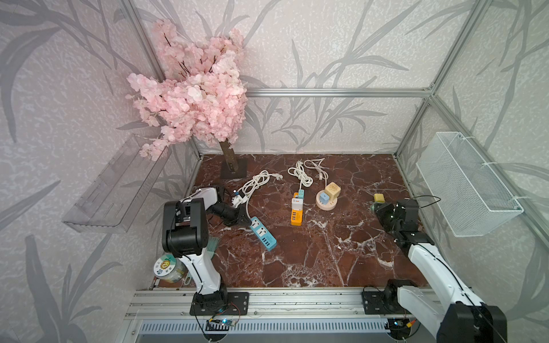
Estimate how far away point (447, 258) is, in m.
0.899
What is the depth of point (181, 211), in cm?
55.6
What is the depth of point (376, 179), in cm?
112.1
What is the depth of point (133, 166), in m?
0.759
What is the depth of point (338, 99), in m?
1.019
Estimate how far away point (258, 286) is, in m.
0.794
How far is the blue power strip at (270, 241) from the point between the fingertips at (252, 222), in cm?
11.5
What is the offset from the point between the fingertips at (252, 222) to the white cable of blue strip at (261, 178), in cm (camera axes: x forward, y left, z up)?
18.1, -1.9, 18.6
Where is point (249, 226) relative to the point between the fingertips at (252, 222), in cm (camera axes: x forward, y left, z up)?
1.1, 1.4, -2.0
